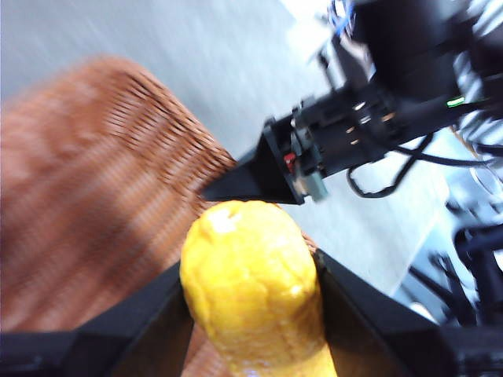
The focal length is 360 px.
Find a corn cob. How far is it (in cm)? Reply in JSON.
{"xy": [251, 291], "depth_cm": 12.3}
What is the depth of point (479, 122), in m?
0.293
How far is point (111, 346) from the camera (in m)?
0.093
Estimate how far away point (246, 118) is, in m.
0.591
